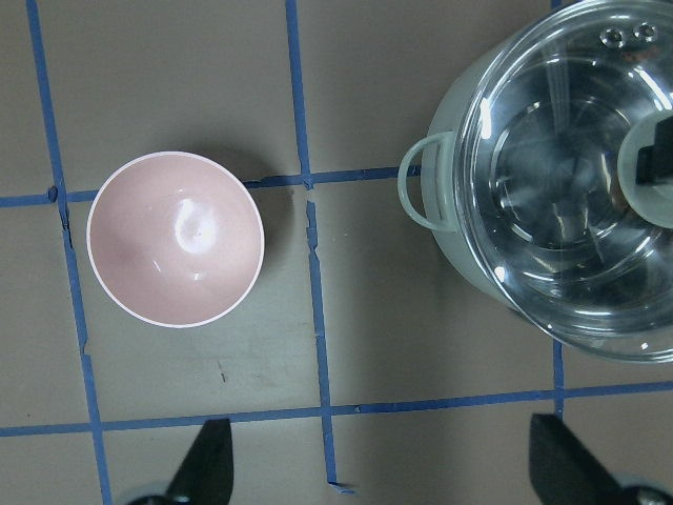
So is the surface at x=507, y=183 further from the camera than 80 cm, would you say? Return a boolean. False
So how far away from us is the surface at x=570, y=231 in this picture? 42.6 cm
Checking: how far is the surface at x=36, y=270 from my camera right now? 47.7 cm
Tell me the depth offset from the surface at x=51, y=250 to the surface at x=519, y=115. -6.7 cm
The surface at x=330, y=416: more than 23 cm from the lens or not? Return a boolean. True
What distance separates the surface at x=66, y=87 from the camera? 45.2 cm
